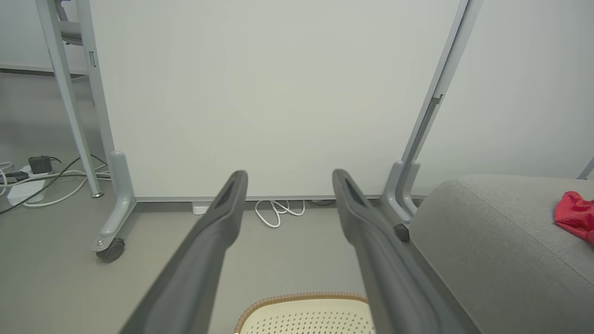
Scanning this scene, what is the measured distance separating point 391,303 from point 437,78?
878 millimetres

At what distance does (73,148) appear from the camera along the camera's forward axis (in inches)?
42.26

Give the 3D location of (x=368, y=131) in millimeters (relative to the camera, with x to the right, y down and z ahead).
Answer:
(250, -99, 787)

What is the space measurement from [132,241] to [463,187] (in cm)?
94.0

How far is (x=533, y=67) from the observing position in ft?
2.50

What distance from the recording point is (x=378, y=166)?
86.9 centimetres

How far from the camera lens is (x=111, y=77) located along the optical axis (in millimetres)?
559

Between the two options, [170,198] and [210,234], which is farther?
[170,198]

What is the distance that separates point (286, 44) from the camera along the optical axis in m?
0.60

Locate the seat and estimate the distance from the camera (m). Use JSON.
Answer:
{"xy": [487, 241], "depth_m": 0.458}

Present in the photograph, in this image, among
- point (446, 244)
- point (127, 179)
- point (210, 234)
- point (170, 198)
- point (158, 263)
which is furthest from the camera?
point (170, 198)

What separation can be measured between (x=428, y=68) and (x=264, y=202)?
0.75m

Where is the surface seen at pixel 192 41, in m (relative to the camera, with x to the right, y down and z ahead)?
(-0.262, -0.300, 0.558)

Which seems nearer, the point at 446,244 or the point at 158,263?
the point at 446,244

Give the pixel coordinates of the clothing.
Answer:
[575, 215]

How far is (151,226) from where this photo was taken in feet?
2.40

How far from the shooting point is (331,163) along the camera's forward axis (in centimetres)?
81.7

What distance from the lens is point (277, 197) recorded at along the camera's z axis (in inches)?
33.21

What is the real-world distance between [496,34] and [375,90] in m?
0.43
